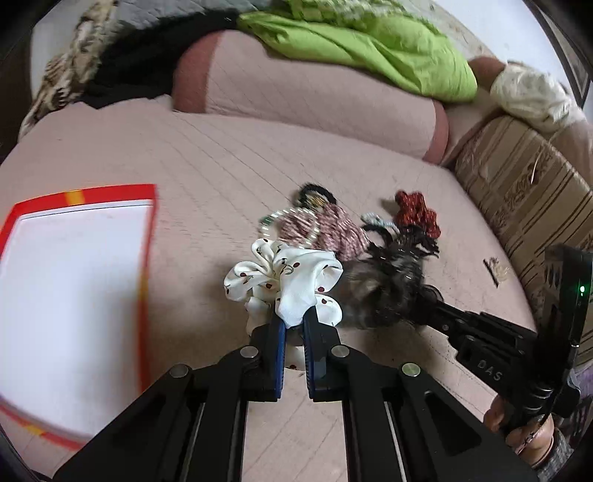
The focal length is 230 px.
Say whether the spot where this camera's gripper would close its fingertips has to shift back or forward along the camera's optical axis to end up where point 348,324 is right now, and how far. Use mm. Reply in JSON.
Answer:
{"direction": "forward", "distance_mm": 71}

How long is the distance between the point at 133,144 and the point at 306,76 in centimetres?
39.2

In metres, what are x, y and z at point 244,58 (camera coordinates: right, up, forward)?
(-0.113, 0.425, 0.370)

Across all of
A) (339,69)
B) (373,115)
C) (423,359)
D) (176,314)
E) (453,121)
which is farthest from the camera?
(453,121)

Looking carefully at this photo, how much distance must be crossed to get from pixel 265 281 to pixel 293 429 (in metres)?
0.126

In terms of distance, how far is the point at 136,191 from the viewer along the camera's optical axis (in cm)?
20.9

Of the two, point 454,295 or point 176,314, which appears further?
point 454,295

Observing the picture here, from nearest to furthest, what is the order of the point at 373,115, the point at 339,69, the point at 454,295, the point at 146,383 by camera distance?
1. the point at 146,383
2. the point at 454,295
3. the point at 339,69
4. the point at 373,115

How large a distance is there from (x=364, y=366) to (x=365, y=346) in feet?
0.497

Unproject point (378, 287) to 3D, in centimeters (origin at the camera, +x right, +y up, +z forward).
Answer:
(6.8, -3.3, 17.7)

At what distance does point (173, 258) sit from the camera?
204 millimetres

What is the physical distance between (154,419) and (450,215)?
555mm

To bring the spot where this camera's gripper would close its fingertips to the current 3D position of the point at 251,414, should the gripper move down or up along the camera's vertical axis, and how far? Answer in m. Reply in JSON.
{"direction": "down", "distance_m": 0.094}

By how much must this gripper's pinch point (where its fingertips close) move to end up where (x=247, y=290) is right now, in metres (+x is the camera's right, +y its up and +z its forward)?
(-0.028, 0.010, 0.003)

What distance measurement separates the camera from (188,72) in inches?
14.44

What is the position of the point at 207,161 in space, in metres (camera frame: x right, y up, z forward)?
(-0.130, 0.129, 0.305)

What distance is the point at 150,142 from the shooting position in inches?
12.02

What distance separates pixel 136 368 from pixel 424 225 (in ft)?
1.351

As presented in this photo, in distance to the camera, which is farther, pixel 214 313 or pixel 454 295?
pixel 454 295

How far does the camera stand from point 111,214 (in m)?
0.199

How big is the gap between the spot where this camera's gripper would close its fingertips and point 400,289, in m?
0.090

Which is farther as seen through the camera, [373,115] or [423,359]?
[373,115]

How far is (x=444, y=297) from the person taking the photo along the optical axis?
271 millimetres

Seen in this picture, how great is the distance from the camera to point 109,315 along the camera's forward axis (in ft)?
0.474

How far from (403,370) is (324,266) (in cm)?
6.7

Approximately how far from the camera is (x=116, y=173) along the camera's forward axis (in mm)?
246

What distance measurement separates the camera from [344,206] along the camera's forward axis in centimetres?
32.3
